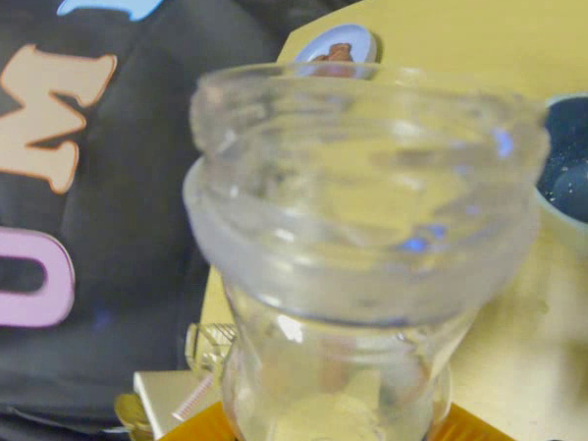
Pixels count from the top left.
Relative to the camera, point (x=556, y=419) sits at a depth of 12.1 centimetres.
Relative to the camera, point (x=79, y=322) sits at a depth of 61.8 centimetres.
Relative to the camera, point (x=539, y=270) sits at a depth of 18.2 centimetres.
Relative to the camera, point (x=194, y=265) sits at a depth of 75.2 centimetres.
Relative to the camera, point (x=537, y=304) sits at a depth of 17.5 centimetres.
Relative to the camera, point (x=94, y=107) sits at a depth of 57.7 centimetres.
